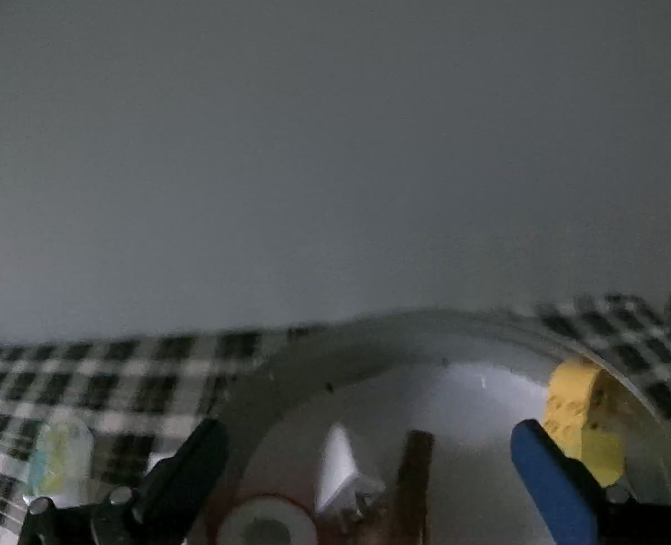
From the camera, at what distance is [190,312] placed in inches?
12.68

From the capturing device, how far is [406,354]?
0.24 metres

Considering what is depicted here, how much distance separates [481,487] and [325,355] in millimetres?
128

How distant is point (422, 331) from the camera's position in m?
0.23

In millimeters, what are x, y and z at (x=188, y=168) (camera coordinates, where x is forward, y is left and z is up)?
(260, 123, 89)

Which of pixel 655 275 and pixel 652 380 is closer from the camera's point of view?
pixel 652 380

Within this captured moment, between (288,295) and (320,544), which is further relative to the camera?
(288,295)

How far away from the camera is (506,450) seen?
0.18 metres

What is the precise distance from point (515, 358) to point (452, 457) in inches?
3.77

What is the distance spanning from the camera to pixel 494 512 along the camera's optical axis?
0.15 m

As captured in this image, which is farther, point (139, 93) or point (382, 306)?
point (382, 306)

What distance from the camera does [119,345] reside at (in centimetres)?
32.1

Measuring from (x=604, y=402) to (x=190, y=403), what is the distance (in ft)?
1.06

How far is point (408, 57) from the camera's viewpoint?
0.23 meters

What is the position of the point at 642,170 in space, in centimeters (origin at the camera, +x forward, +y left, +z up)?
(28.0, -36.2, 14.4)

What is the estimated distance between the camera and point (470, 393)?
228 millimetres

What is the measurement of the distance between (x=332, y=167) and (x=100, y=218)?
22.0cm
